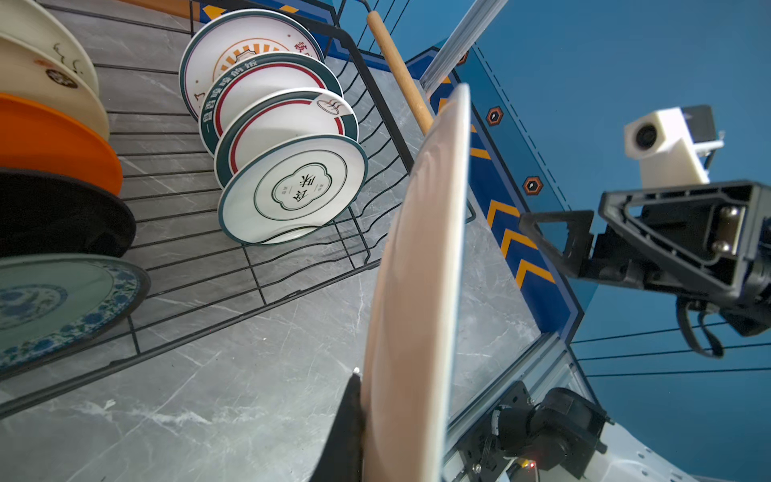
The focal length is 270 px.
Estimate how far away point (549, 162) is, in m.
0.621
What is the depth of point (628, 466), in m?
0.311
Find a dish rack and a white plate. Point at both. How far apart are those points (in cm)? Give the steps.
Dish rack: at (221, 282), depth: about 32.5 cm
White plate: at (290, 191), depth: about 32.0 cm
Gap across the image: about 13.2 cm
Depth gap = 32.5 - 32.0 = 0.5 cm
Distance = sqrt(gap across the image^2 + depth gap^2) = sqrt(13.2^2 + 0.5^2) = 13.2 cm
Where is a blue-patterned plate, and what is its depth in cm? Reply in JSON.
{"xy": [65, 295], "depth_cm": 19.4}
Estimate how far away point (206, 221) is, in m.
0.343
